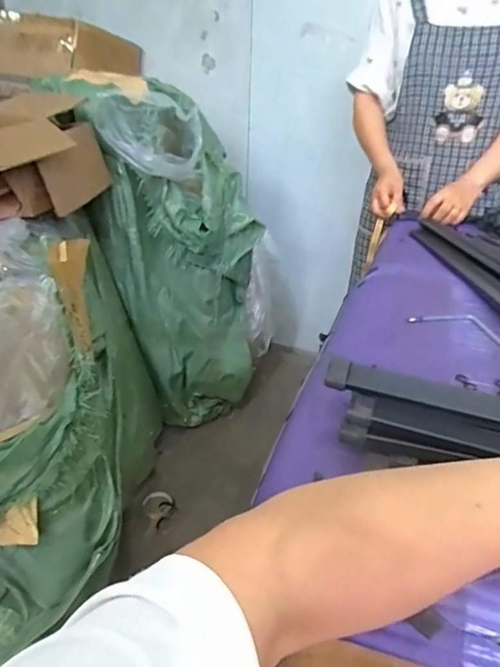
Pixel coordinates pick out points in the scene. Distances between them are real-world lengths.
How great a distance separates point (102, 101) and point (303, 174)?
948 mm

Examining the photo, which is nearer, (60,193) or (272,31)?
(60,193)

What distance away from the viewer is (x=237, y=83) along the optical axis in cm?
191.0

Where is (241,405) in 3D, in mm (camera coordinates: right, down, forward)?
(-33, 274, 1813)

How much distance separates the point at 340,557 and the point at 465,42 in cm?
118.6

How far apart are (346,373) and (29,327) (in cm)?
79.3

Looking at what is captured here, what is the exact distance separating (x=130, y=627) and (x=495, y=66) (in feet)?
4.15

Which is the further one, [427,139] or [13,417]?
[427,139]

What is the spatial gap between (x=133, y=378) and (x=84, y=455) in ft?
1.26

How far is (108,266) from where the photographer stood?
4.847 ft

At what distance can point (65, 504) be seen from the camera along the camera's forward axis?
96.9 cm

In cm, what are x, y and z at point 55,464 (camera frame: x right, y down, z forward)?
(-38.0, 25.6, 93.5)

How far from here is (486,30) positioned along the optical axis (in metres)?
1.04

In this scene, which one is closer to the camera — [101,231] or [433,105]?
[433,105]

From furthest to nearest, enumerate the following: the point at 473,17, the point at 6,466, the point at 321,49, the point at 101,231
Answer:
the point at 321,49 → the point at 101,231 → the point at 473,17 → the point at 6,466

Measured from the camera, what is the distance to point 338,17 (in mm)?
1755

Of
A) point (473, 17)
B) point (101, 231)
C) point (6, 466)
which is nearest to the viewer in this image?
point (6, 466)

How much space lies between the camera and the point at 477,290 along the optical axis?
0.67m

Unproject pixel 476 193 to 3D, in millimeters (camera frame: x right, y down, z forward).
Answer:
(523, -324, 1102)

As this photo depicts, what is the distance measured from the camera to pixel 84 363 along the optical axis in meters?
0.92

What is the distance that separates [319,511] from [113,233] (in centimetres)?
134.6

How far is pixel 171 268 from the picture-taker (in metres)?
1.49

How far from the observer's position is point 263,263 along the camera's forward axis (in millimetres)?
1832
